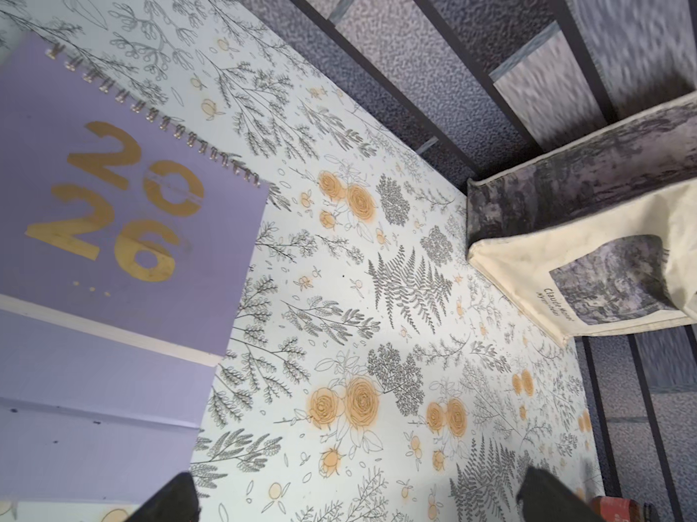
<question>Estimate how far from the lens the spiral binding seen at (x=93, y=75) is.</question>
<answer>20.6 centimetres</answer>
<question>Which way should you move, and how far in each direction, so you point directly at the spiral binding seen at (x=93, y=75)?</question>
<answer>Left 16.3 centimetres; up 10.8 centimetres</answer>
